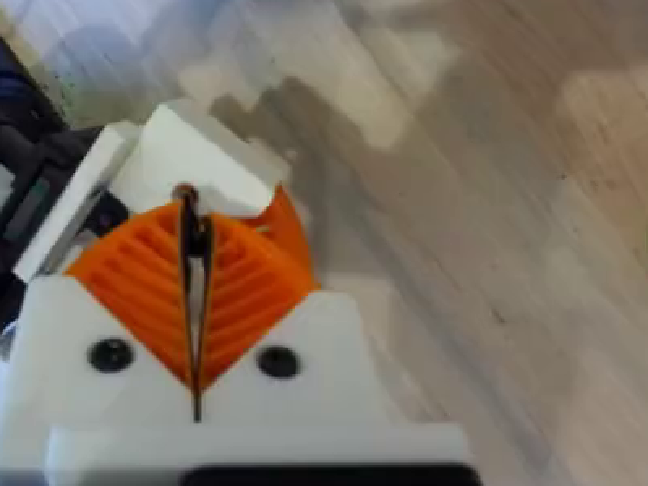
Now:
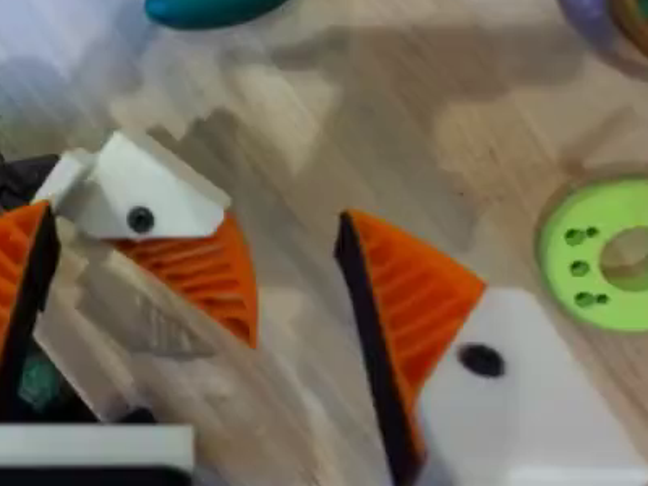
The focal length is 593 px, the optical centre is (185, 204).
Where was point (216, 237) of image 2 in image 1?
[265, 217]
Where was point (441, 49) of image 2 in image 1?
[546, 12]
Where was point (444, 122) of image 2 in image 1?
[546, 95]
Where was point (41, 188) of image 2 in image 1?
[83, 162]
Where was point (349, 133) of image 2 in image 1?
[433, 107]
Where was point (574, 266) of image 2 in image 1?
out of view
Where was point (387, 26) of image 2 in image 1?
out of view
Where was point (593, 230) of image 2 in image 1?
out of view
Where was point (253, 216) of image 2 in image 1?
[324, 193]
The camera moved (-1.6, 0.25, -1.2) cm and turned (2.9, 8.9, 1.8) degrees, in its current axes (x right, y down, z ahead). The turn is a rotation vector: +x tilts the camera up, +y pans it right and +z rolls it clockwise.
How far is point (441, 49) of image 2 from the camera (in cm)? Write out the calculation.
In image 1: (546, 12)
Lens distortion: small
With the camera's turn undone = (546, 12) rotated by (-2.9, -8.9, -1.8) degrees = (421, 49)
Shift in x = 421 - 441 = -20 px
Pixels from centre = 421 - 185 = 236 px
Depth = (focal length * move right - pixels from centre * move ahead) / shift = (593 * (-1.6) - 236 * (-1.2)) / (-20) = (-948.8 - (-283.2)) / (-20) = -665.6 / (-20) = 33.3 cm
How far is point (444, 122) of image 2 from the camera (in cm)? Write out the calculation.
In image 1: (546, 95)
Lens distortion: small
With the camera's turn undone = (546, 95) rotated by (-2.9, -8.9, -1.8) degrees = (425, 124)
Shift in x = 425 - 444 = -19 px
Pixels from centre = 425 - 185 = 240 px
Depth = (focal length * move right - pixels from centre * move ahead) / shift = (593 * (-1.6) - 240 * (-1.2)) / (-19) = (-948.8 - (-288)) / (-19) = -660.8 / (-19) = 34.8 cm
